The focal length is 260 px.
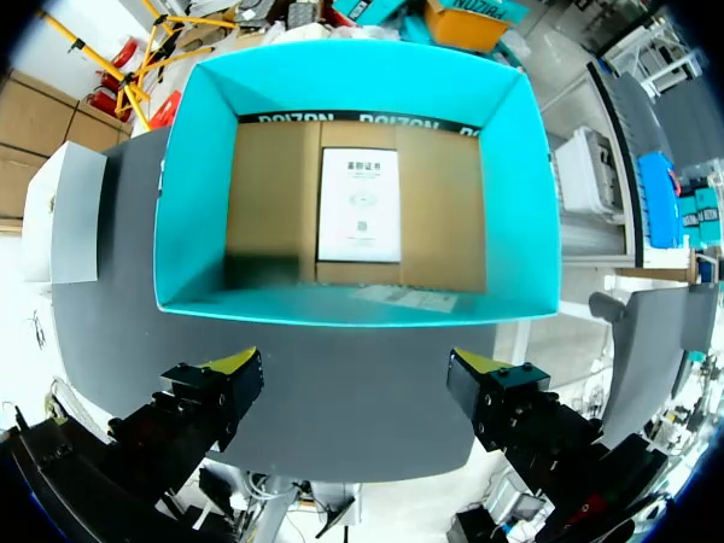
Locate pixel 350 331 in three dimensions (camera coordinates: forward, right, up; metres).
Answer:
(0.353, -0.016, -0.084)

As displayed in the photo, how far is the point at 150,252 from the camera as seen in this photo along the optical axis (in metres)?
0.336

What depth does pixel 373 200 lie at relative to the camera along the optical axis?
0.343 metres

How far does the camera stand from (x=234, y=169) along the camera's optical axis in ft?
1.088

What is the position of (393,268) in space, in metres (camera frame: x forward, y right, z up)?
(0.348, 0.044, 0.004)

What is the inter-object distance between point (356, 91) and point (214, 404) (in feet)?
1.128

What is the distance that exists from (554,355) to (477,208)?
0.567 meters

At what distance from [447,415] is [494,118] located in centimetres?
47.3

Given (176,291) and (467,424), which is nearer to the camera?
(176,291)

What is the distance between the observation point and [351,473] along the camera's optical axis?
365 millimetres

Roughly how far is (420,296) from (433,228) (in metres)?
0.111

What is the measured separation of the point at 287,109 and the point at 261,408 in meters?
0.464

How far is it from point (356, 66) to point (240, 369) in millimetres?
309

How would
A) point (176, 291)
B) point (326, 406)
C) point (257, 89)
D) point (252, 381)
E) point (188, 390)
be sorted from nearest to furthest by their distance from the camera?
1. point (188, 390)
2. point (252, 381)
3. point (176, 291)
4. point (257, 89)
5. point (326, 406)

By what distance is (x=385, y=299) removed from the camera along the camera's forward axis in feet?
0.871

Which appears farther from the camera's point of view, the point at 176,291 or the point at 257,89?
the point at 257,89

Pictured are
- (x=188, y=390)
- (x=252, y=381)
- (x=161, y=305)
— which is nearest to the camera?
(x=188, y=390)

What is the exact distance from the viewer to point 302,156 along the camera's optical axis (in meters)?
0.336

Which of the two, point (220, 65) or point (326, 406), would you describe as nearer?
point (220, 65)

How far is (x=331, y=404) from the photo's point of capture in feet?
1.170

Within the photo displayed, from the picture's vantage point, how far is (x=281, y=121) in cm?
32.5

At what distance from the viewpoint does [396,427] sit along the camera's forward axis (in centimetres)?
36.3

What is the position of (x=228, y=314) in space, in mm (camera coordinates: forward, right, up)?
(191, -111, -36)
